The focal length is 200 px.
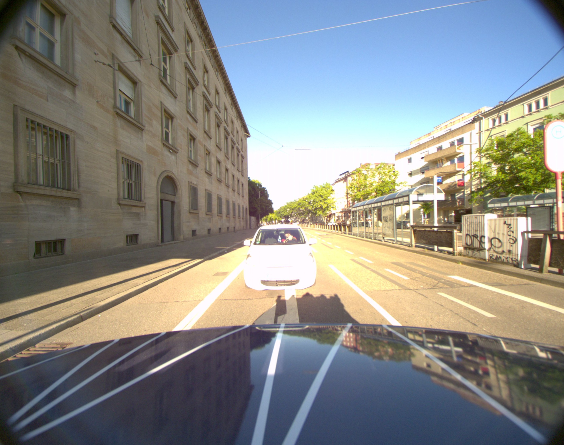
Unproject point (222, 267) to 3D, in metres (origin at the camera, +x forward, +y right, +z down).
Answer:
(7.71, -2.34, 1.67)

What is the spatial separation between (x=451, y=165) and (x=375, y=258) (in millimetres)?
33140

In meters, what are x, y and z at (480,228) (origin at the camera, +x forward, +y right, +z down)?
(6.18, 6.16, 0.11)

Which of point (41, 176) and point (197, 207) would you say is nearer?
point (41, 176)

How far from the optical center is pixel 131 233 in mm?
9612

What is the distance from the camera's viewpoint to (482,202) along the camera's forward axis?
28.1m

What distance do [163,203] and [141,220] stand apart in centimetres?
258

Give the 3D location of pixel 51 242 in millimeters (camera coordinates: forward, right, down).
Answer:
(6360, -7423, 578)

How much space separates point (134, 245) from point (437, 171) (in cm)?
4121

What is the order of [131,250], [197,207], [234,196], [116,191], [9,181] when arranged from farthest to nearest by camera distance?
[234,196], [197,207], [131,250], [116,191], [9,181]

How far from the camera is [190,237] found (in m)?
15.7

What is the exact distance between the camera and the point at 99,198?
26.3 feet

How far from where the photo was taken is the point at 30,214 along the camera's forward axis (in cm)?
583

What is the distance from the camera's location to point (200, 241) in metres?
15.9

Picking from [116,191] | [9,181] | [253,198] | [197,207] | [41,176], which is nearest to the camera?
[9,181]

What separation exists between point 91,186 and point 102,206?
86 centimetres

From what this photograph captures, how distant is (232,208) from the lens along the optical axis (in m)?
28.3

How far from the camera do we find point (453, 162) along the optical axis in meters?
32.7

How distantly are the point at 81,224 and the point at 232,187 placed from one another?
2208 centimetres

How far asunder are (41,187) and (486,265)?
14.1m

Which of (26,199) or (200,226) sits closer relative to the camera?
(26,199)

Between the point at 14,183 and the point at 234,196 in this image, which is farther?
the point at 234,196

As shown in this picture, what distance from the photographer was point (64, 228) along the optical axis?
22.0ft
